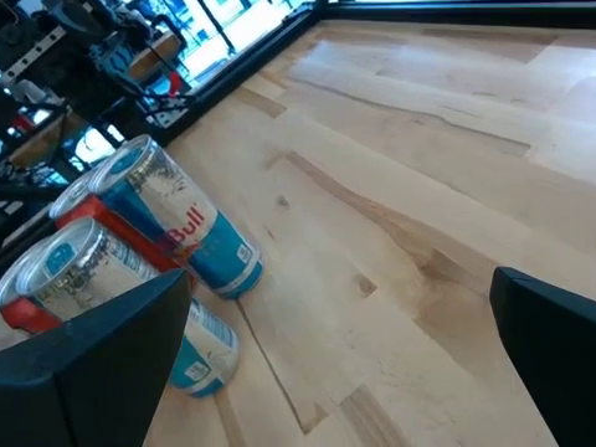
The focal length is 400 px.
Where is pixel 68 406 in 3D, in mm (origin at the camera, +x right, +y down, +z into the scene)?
(-35, 28, 63)

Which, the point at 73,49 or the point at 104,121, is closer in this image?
the point at 73,49

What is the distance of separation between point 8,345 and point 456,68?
60.5 cm

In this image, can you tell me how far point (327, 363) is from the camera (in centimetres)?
24.8

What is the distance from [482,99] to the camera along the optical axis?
0.338 metres

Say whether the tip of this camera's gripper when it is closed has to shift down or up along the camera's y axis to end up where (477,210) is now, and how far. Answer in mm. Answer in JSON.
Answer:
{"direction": "up", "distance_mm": 27}

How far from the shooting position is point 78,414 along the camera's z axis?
66 mm

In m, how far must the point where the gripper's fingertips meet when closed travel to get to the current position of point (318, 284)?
0.188

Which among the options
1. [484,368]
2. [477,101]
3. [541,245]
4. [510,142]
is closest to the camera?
[484,368]

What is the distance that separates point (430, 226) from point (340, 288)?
2.94 inches

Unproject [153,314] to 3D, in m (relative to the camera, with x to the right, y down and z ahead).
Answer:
(-0.031, 0.020, 0.088)

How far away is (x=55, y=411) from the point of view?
60 millimetres

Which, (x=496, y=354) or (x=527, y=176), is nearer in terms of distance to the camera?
(x=496, y=354)

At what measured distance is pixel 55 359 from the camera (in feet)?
0.207

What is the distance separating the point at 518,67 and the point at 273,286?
278mm

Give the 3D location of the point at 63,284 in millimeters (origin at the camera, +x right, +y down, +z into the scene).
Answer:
(-114, 30, 200)

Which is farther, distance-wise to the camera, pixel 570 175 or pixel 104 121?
pixel 104 121

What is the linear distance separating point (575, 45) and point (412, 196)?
0.620 feet

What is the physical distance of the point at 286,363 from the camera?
26.4 centimetres

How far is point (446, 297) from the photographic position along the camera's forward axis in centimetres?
23.5

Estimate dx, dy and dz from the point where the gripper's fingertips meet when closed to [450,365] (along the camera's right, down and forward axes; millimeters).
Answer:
(66, 55, 99)

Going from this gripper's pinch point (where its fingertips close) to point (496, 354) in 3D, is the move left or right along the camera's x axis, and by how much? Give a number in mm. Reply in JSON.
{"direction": "right", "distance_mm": 86}

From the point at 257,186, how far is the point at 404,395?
279 millimetres

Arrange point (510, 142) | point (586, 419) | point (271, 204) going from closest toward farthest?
point (586, 419) → point (510, 142) → point (271, 204)

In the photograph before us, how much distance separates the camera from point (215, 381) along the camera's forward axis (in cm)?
27.2

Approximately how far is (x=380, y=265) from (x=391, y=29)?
1.307 feet

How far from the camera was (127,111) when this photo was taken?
2.103ft
